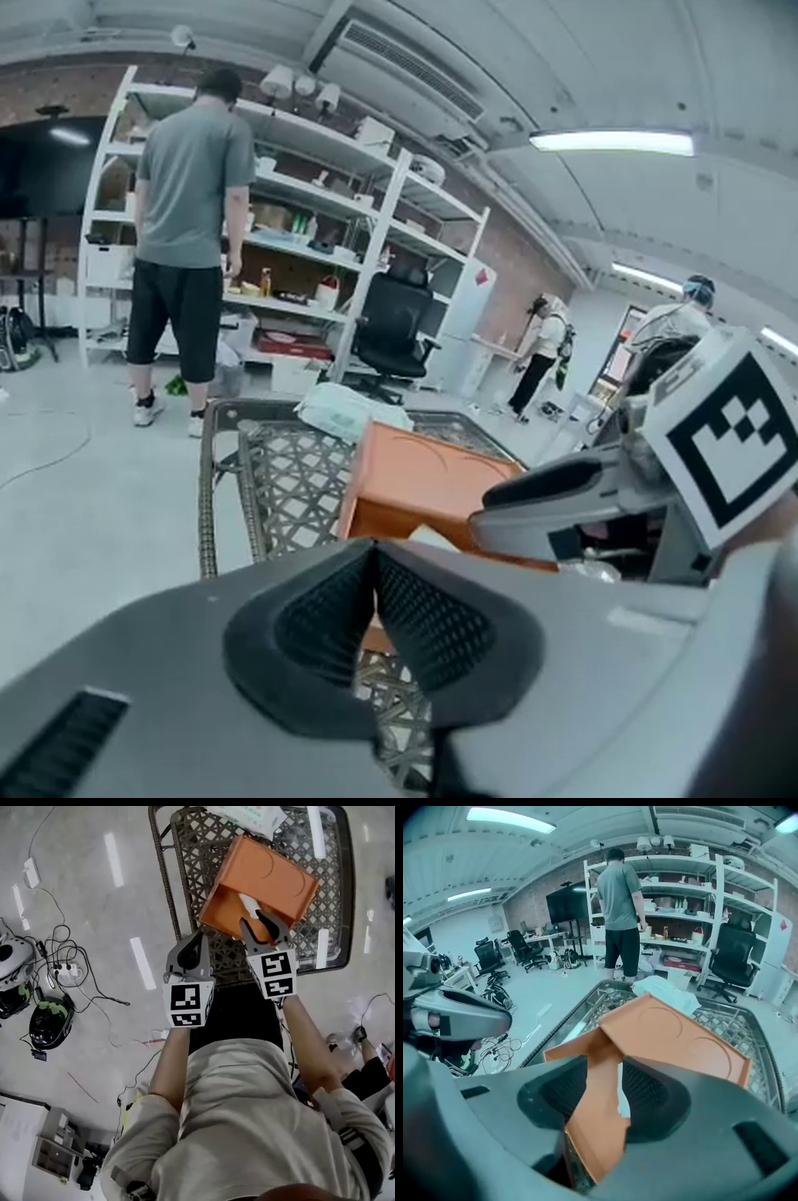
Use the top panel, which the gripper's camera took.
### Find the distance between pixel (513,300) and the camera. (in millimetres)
3767 millimetres.

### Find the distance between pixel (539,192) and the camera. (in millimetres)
2638 millimetres.

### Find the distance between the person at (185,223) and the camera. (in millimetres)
686 millimetres.

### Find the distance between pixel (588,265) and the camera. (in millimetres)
4026 millimetres.

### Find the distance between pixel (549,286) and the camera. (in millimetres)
4079 millimetres.

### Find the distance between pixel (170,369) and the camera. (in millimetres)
1450 millimetres.

